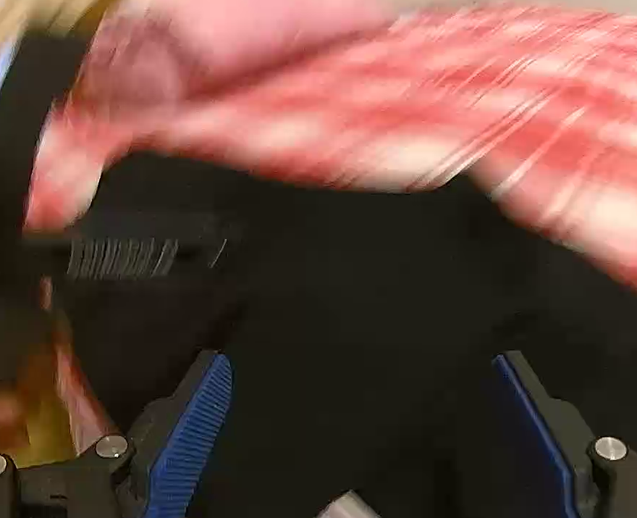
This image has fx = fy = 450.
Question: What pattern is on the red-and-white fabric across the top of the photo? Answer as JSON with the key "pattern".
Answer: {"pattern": "plaid"}

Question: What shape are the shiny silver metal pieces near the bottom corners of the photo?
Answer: The shiny silver metal pieces are round.

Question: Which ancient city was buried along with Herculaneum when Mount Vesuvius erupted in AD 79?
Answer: Pompeii

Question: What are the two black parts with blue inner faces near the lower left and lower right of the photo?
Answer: Gripper fingers

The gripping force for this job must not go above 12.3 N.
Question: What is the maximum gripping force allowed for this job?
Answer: 12.3 N

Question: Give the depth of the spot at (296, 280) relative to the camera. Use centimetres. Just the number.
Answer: 21.7

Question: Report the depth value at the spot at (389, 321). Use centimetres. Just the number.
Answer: 18.5

